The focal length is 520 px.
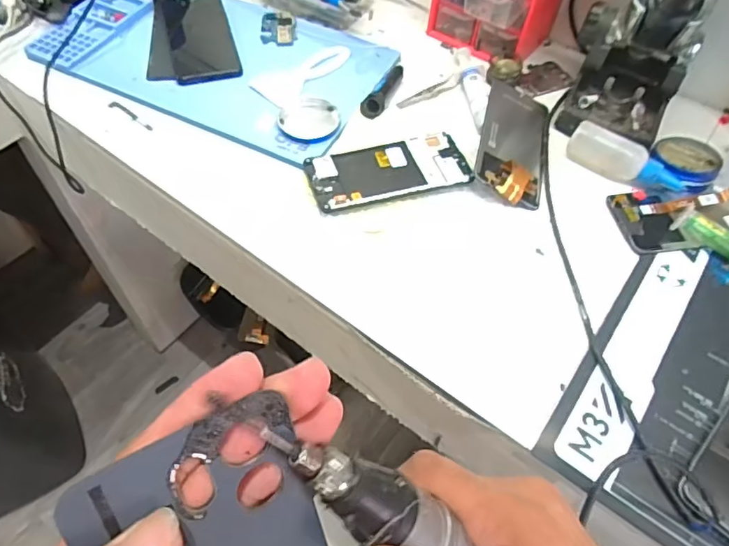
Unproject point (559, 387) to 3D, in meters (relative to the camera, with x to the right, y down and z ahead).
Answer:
(0.147, 0.087, 0.402)

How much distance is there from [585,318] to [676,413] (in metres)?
0.092

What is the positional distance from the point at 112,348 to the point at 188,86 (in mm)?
885

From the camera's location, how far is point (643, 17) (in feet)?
1.564

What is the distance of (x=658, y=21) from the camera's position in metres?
0.471

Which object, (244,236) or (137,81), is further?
(137,81)

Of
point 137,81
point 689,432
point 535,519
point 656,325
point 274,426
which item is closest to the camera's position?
point 274,426

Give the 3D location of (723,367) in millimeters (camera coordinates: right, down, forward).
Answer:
(279, 74, 418)

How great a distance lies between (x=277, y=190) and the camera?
1.545 ft

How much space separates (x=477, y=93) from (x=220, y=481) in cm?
50.1

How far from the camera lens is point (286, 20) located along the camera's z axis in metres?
0.626

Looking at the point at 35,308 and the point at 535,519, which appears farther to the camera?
the point at 35,308

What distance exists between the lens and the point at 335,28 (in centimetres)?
63.7

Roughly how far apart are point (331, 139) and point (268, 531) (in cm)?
40.7

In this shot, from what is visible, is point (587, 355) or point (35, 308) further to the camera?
point (35, 308)

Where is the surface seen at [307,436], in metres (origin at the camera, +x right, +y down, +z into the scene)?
(-0.021, 0.059, 0.187)

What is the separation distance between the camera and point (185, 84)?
0.558m

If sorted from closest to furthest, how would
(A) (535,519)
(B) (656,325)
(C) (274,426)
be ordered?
(C) (274,426), (A) (535,519), (B) (656,325)

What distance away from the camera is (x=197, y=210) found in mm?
455

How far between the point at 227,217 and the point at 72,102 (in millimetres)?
241

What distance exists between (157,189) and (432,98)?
0.306 meters

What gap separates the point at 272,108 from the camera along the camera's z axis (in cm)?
54.2

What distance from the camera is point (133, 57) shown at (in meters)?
0.576
